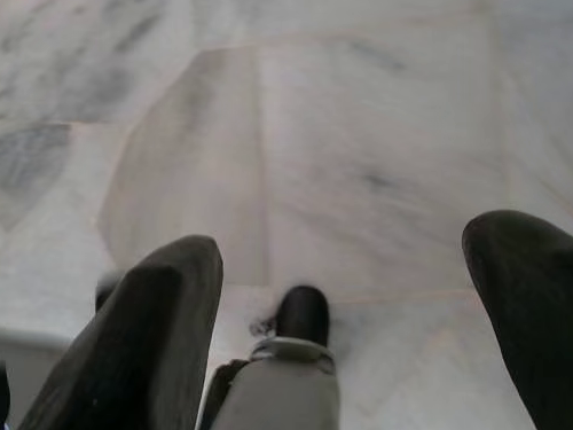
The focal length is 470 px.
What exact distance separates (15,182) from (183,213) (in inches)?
10.91

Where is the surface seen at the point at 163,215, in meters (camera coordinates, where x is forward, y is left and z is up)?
(0.670, 0.179, 0.000)

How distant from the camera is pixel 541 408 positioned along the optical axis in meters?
0.077

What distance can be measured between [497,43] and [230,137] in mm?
377

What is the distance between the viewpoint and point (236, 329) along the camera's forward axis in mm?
650

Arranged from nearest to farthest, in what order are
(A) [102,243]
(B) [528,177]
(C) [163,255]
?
(C) [163,255] < (B) [528,177] < (A) [102,243]

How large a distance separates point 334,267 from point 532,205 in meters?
0.269

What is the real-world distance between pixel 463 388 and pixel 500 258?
0.599 m

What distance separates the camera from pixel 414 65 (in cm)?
62.9

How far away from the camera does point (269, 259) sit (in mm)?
647

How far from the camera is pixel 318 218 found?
2.099 ft

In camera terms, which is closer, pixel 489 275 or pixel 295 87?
pixel 489 275

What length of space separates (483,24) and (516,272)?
0.638m

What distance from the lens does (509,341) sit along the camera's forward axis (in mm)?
85

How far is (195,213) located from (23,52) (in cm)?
37.6

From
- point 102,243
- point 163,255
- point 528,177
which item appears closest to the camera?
point 163,255

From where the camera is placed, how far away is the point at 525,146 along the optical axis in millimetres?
609

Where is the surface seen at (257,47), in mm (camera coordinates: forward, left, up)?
(660, 42, 236)

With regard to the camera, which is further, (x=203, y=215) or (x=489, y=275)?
(x=203, y=215)

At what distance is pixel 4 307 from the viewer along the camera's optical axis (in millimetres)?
706

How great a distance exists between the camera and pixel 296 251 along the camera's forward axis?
0.642 metres

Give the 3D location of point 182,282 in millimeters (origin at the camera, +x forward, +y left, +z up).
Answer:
(72, 16, -11)
